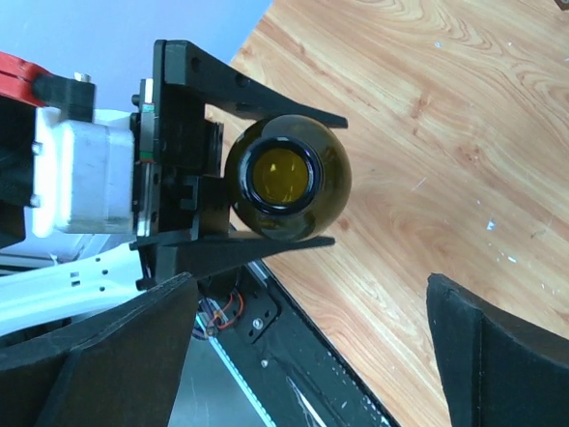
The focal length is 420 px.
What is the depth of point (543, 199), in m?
0.423
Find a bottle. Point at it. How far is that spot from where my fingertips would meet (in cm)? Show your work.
Where the fingertips would meet: pixel (310, 284), depth ≈ 14.9 cm
Bottle: pixel (287, 173), depth ≈ 21.9 cm
Forward = object depth − fingertip depth = 21.9 − 14.9 = 7.0 cm
Right of the fingertips ≈ -1.5 cm
Down from the fingertips ≈ -4.9 cm
Straight-line distance = √(forward² + right² + down²) = √(7.0² + (-1.5)² + (-4.9)²) = 8.7 cm
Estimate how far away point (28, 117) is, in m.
0.205
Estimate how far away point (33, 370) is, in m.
0.067
